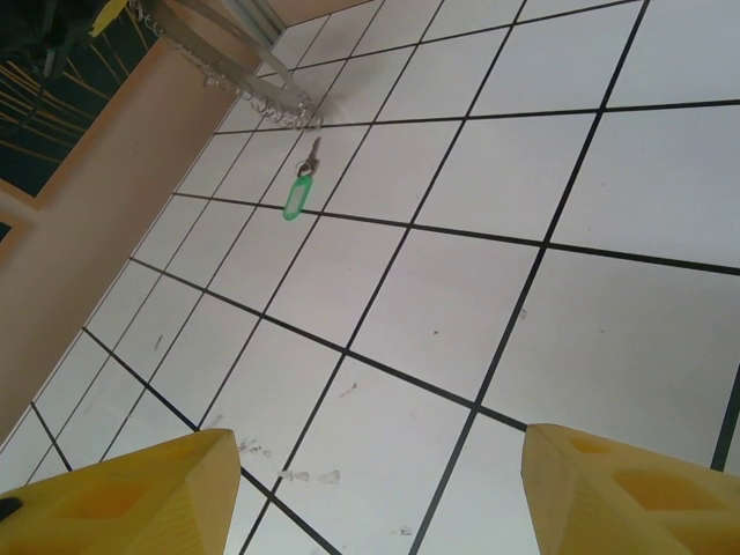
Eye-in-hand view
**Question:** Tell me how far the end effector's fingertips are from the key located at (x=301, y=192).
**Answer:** approx. 36.3 cm

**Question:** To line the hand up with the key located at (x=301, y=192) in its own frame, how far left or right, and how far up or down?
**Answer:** left: 6.8 cm, down: 4.4 cm

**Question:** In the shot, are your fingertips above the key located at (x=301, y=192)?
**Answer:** no

